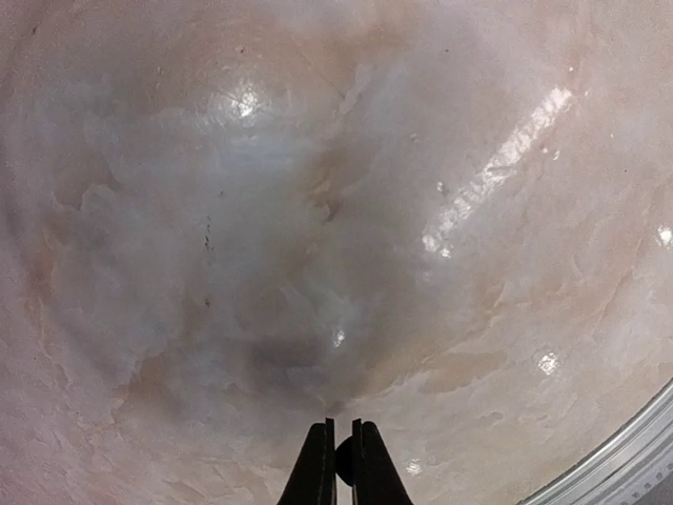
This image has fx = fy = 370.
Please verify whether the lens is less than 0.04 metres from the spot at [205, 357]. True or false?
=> False
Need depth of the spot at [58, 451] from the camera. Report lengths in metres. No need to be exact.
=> That's 0.13 metres.
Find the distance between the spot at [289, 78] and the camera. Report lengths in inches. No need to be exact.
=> Its depth is about 3 inches.
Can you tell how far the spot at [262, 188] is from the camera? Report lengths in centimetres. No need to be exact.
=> 9 centimetres, roughly.
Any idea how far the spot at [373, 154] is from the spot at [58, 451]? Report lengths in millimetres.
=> Best guess: 201 millimetres.
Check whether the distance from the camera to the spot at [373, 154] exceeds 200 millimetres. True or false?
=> False
